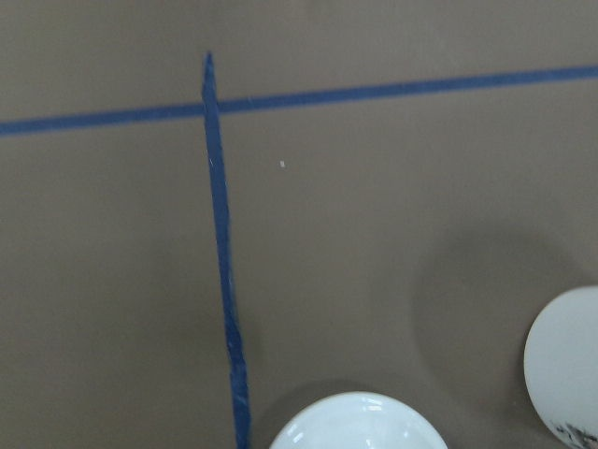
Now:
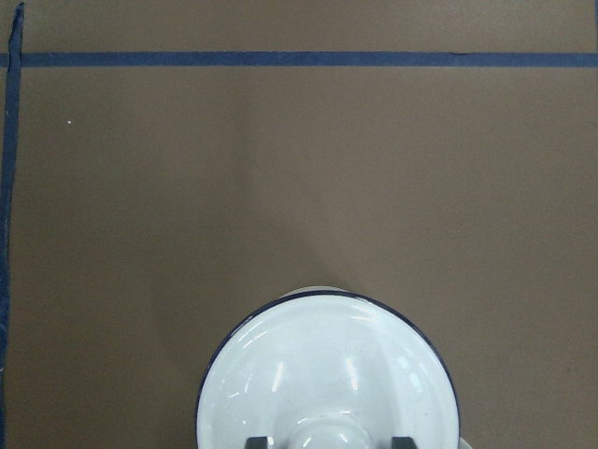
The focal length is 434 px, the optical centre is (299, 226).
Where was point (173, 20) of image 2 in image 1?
[368, 55]
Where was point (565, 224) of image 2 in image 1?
out of view
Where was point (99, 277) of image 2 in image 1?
[342, 324]
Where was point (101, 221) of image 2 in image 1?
[333, 263]
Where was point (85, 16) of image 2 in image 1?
[279, 59]
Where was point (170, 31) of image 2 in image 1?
[367, 66]
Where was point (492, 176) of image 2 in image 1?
out of view
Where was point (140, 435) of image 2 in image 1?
out of view
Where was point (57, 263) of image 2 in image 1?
[293, 316]
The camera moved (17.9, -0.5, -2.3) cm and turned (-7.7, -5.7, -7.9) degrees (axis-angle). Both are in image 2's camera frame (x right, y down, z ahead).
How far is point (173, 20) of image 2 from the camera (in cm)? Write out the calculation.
Match in image 1: (368, 55)
Lens distortion: small
Without the rotation = (368, 55) rotated by (7.7, 5.7, 7.9) degrees = (449, -6)
Parallax in x = 449 - 173 = 276 px
Pixels from centre = 449 - 299 = 150 px
Depth = (focal length × move right - pixels from centre × move ahead) / parallax = (434 × 17.9 - 150 × (-2.3)) / 276 = (7768.6 - (-345)) / 276 = 8113.6 / 276 = 29.4 cm
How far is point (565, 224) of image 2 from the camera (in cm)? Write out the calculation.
Match in image 1: out of view, so can't triangulate
Depth ≈ 28.4 cm
